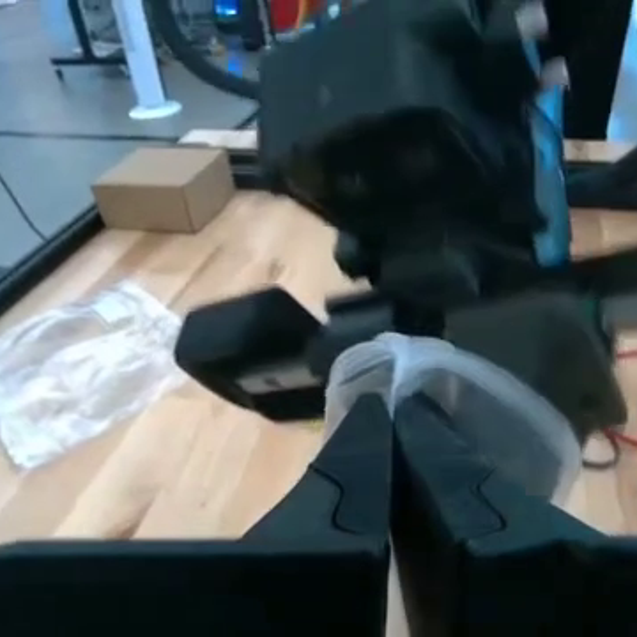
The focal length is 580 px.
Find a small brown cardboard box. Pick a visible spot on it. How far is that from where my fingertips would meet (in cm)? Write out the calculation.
Where the fingertips would meet: at (385, 424), depth ≈ 11.0 cm
Small brown cardboard box: at (163, 191), depth ≈ 56.3 cm
Forward = object depth - fingertip depth = 56.3 - 11.0 = 45.3 cm
Right of the fingertips ≈ -17.6 cm
Down from the fingertips ≈ -14.9 cm
Total distance = √(forward² + right² + down²) = √(45.3² + (-17.6)² + (-14.9)²) = 50.8 cm
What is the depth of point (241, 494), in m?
0.329
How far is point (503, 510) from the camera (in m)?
0.063
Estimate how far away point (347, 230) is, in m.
0.157
